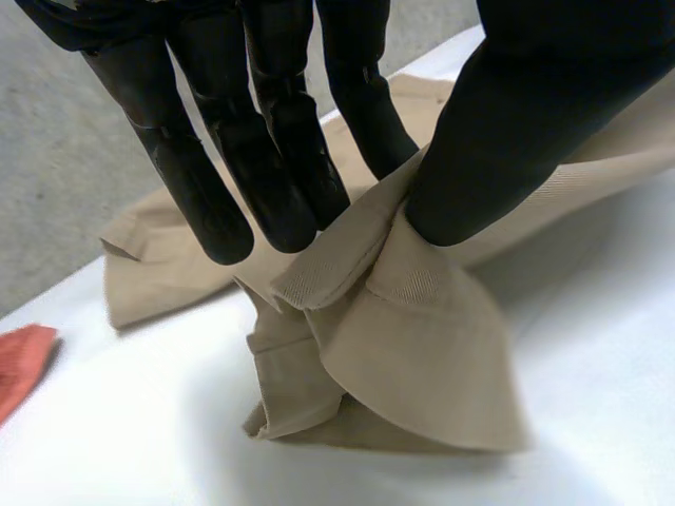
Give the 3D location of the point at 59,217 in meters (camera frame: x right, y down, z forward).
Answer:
(-0.355, -0.050, 0.522)

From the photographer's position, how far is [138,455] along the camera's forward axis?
20.6 cm

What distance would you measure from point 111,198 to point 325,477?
1.678ft

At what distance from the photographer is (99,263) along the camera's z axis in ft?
1.737

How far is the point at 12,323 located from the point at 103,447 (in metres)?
0.354

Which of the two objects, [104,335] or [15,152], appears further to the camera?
[15,152]

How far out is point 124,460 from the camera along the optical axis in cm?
20.7

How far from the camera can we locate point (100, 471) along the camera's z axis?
20.8 centimetres

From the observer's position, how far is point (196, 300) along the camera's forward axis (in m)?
0.309

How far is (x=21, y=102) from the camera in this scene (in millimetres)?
480

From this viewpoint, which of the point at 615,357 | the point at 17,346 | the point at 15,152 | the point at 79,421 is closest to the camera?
the point at 615,357

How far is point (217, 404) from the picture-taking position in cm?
21.6

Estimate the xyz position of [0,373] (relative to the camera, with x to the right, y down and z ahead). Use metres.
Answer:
(-0.246, 0.085, 0.298)

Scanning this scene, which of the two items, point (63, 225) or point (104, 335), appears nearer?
point (104, 335)

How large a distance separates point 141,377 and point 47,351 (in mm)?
125

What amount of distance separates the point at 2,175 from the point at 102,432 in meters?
0.412

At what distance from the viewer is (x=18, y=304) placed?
0.512m
